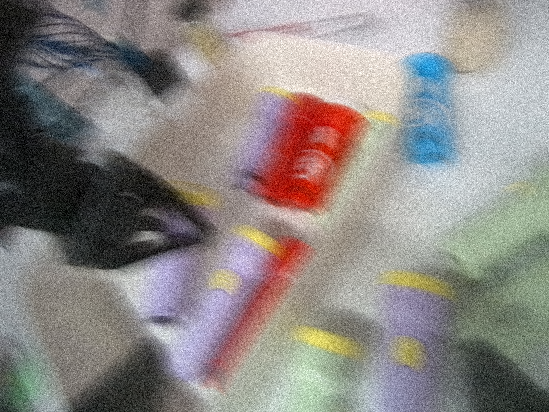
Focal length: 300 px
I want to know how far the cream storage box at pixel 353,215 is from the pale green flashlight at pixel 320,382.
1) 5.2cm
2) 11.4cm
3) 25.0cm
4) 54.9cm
2

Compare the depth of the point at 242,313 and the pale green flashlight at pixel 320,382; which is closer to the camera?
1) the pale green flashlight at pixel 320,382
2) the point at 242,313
1

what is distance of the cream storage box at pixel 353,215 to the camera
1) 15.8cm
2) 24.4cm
2

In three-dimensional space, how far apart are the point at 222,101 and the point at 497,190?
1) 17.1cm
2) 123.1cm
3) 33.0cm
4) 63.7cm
3

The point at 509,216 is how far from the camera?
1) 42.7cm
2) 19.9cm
2

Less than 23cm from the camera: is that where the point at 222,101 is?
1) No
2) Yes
1

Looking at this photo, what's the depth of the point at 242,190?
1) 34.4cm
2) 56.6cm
1

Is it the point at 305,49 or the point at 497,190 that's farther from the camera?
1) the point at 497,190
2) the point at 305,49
2

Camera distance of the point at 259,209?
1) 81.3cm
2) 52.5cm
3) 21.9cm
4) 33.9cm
4

